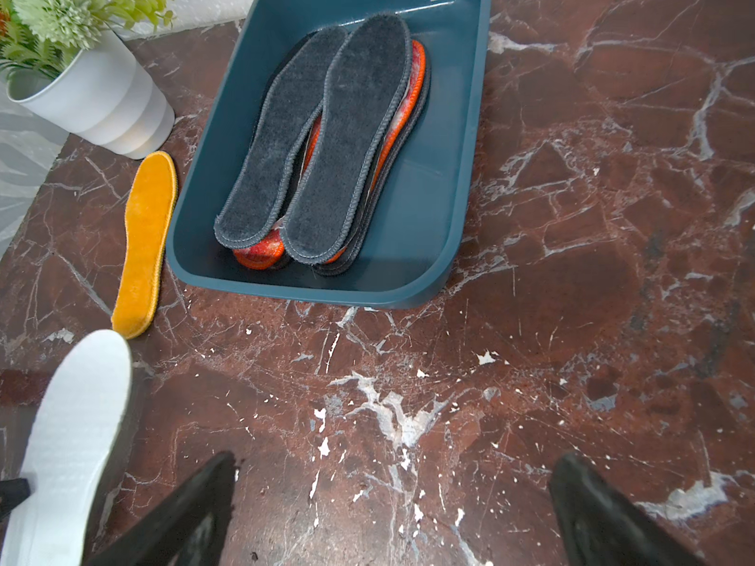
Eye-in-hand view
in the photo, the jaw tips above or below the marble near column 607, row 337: Below
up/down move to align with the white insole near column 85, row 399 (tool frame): Down 13.5 cm
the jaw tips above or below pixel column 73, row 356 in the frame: Below
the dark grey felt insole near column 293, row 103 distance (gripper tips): 33.2 cm
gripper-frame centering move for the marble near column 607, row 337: Right 14.7 cm, down 3.9 cm
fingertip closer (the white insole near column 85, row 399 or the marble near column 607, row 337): The marble
